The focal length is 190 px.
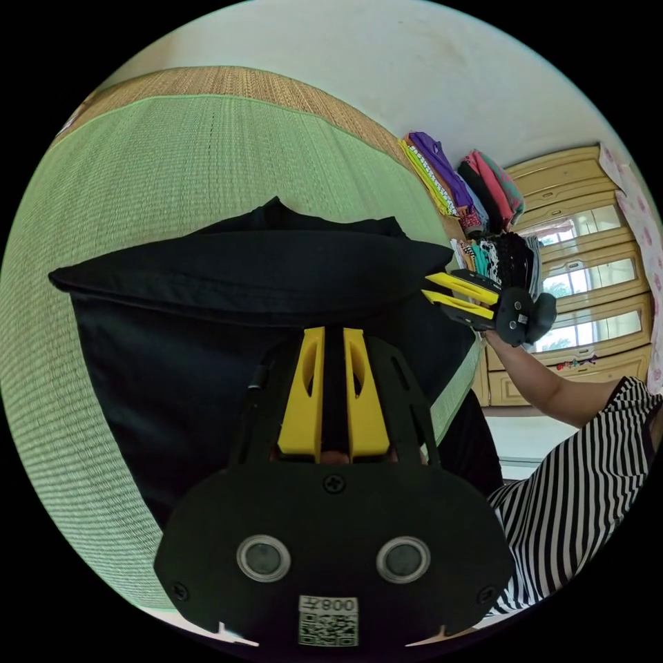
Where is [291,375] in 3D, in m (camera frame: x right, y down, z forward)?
(-0.020, 0.017, 0.089)

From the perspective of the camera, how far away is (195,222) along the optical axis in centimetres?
13.1

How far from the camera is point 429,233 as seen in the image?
45.5 cm

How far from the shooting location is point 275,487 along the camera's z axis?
1.78 inches

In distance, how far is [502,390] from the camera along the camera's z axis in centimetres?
129.6

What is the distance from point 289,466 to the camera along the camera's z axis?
0.167 ft

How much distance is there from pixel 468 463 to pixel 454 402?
0.19 meters

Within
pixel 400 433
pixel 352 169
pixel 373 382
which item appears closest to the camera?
pixel 400 433

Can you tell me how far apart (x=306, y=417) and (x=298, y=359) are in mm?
34

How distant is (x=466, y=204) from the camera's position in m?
0.55

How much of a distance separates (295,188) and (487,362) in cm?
182.3

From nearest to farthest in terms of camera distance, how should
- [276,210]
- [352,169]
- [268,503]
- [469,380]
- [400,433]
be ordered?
[268,503] → [400,433] → [276,210] → [352,169] → [469,380]

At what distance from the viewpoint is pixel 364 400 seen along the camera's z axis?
0.08 meters

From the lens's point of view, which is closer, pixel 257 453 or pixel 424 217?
pixel 257 453

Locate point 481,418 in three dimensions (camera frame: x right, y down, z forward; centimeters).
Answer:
(40.5, 21.8, 41.9)

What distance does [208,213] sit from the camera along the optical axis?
138mm

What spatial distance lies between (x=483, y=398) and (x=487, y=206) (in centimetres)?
159.9

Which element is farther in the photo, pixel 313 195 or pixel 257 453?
pixel 313 195

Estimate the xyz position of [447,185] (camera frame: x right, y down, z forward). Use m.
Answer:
(0.451, -0.610, 0.551)

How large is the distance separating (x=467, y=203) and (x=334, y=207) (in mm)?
702

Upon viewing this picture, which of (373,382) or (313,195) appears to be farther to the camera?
(313,195)

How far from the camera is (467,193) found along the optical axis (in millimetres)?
540

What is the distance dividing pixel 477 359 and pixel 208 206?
0.75 meters
